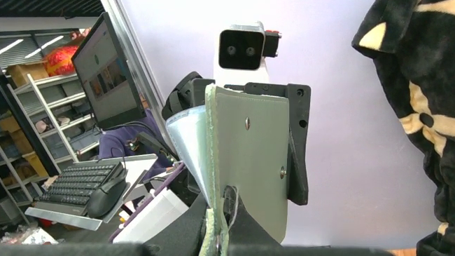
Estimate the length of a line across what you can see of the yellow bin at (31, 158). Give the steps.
Real span ≈ 39.7 cm
Edge pixels: (28, 153), (47, 176)
Span in the image = √((47 - 28)² + (176 - 153)²) = 30 px
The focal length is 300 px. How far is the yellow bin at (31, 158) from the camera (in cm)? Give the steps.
Depth = focal length × real span / span in the image = 300 × 39.7 / 30 = 397.0 cm
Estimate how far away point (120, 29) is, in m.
0.69
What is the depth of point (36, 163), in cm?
398.3
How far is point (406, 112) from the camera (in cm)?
51.9
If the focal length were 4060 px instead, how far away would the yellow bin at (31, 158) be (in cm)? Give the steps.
Depth = focal length × real span / span in the image = 4060 × 39.7 / 30 = 5372.7 cm
